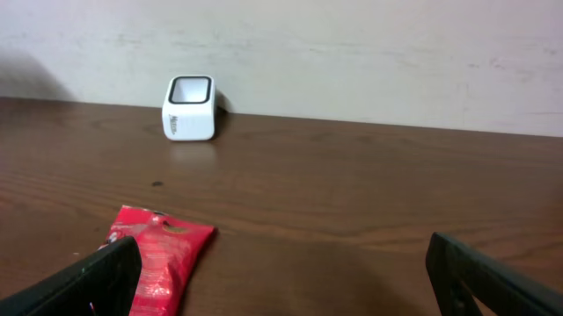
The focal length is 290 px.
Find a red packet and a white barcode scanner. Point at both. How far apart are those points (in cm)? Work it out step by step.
Red packet: at (171, 238), depth ≈ 27.0 cm
White barcode scanner: at (188, 106), depth ≈ 48.0 cm
Offset across the image ≈ 17.0 cm
Depth offset = 48.0 - 27.0 = 21.0 cm
Distance = sqrt(offset across the image^2 + depth offset^2) = sqrt(17.0^2 + 21.0^2) = 27.0 cm
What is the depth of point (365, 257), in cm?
29.5
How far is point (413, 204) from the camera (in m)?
0.371
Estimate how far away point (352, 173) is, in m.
0.429
